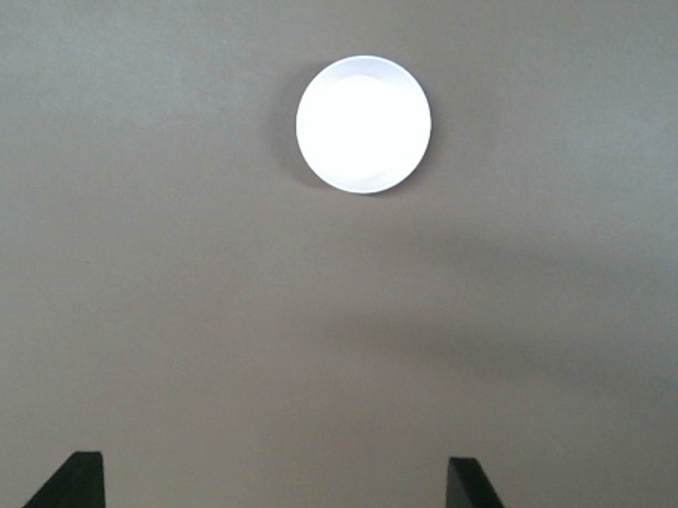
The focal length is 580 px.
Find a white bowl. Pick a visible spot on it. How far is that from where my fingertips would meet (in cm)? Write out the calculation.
Where the fingertips would meet: at (276, 491), depth ≈ 16.4 cm
White bowl: at (363, 122), depth ≈ 55.8 cm
Forward = object depth - fingertip depth = 55.8 - 16.4 = 39.4 cm
Right of the fingertips ≈ 5.8 cm
Down from the fingertips ≈ -20.4 cm
Distance = sqrt(forward^2 + right^2 + down^2) = sqrt(39.4^2 + 5.8^2 + (-20.4)^2) = 44.7 cm
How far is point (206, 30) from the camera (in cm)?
54.9
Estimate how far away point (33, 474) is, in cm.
65.2
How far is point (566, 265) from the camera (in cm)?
58.7
